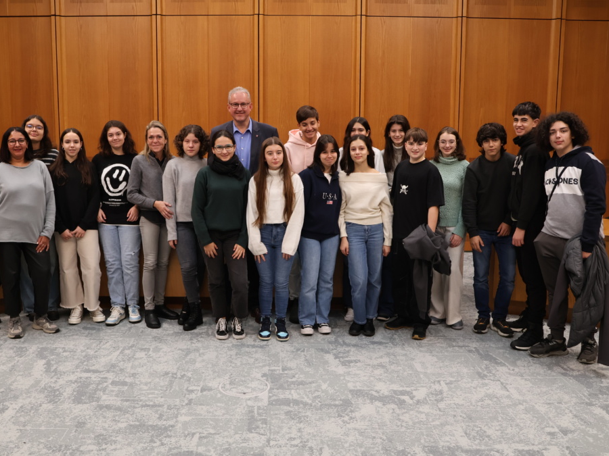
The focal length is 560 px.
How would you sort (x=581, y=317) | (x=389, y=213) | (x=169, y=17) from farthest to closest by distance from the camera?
1. (x=169, y=17)
2. (x=389, y=213)
3. (x=581, y=317)

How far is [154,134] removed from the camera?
402 cm

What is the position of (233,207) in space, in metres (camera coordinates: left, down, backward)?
(0.48, -0.14, -3.82)

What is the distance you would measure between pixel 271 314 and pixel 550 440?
2.11 meters

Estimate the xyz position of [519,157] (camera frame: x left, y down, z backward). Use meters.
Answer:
(-1.44, -0.47, -3.83)

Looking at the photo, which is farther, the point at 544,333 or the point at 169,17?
the point at 169,17

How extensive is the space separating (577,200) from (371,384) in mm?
1639

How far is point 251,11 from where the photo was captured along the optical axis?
640cm

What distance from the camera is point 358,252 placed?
3929 mm

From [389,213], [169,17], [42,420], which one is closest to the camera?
[42,420]

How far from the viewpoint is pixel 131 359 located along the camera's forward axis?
3.49 meters

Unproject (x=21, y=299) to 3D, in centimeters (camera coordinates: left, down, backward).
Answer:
(219, 56, -428)

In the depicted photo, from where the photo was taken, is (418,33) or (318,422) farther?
(418,33)

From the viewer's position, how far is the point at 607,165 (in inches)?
277

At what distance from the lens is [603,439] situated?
2.61m

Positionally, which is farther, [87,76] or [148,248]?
[87,76]

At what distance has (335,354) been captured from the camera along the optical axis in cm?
363

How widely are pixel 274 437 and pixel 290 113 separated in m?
4.63

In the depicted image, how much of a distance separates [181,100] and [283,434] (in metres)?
4.83

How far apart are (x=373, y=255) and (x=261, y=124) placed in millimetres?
1364

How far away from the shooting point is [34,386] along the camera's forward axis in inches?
121

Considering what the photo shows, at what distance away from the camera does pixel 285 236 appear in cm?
381

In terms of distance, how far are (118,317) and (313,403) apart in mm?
1935
